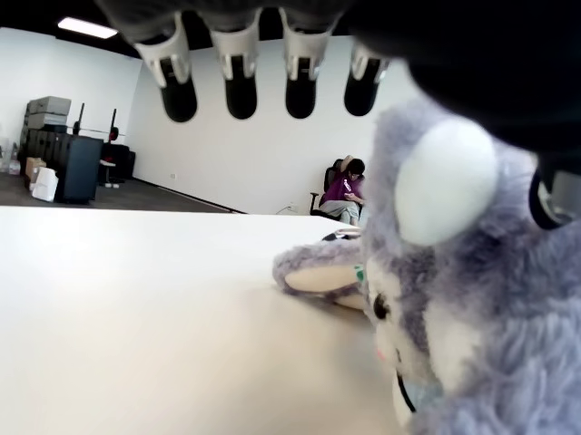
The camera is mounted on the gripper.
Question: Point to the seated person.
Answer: (344,194)

